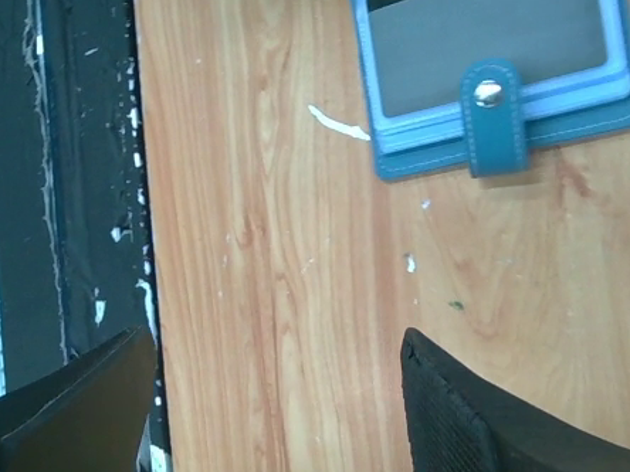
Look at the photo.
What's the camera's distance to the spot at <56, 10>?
35.6 centimeters
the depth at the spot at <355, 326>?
27.2 centimeters
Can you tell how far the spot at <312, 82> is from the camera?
28.4 centimeters
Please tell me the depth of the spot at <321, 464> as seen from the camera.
27.7 centimeters
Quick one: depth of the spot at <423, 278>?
26.0 centimeters
